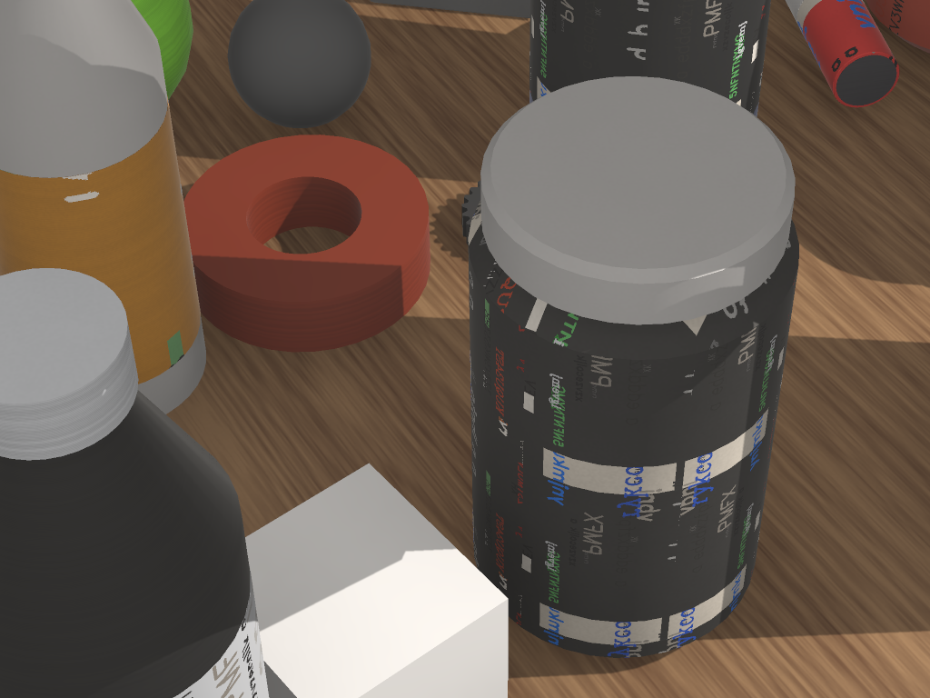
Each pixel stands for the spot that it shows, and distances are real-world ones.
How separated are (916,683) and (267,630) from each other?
155mm

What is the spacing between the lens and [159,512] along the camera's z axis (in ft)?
1.078

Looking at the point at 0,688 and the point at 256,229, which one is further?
the point at 256,229

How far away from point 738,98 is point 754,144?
0.169m

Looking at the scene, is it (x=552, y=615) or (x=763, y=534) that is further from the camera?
(x=763, y=534)

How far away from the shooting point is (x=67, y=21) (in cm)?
44.0

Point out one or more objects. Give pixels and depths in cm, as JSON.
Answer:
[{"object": "ball", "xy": [299, 60], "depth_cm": 57.5}]

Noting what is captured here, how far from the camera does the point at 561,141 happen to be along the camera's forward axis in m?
0.405

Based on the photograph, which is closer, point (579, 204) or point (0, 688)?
point (0, 688)

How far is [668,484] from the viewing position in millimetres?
418

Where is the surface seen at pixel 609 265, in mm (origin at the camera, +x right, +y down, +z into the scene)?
(28, -16, 379)

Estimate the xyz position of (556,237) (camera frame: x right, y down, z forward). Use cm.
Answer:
(1.8, -2.2, 38.5)

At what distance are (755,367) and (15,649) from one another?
16.1 cm

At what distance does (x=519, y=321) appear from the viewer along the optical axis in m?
0.397

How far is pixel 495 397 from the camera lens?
42.1 cm

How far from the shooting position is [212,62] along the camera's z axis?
2.065 feet

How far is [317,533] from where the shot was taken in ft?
1.419

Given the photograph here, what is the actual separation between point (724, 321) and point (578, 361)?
1.18 inches
